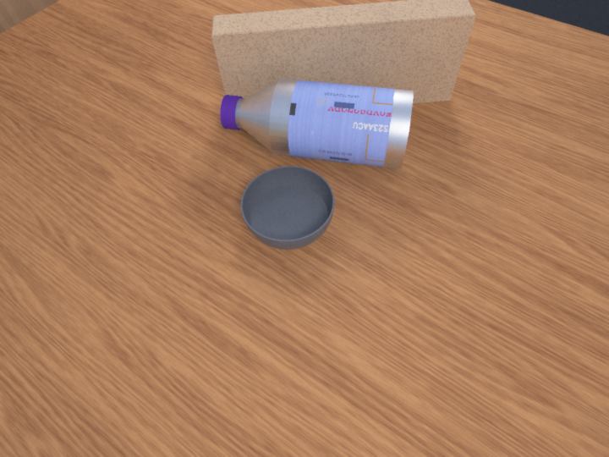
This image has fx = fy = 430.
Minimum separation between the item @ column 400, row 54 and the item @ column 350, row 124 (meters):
0.009 metres
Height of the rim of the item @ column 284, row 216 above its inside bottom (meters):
0.019 metres
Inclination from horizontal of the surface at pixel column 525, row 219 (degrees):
0°
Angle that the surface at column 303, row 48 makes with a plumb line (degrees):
0°
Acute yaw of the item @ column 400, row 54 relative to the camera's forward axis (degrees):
90°
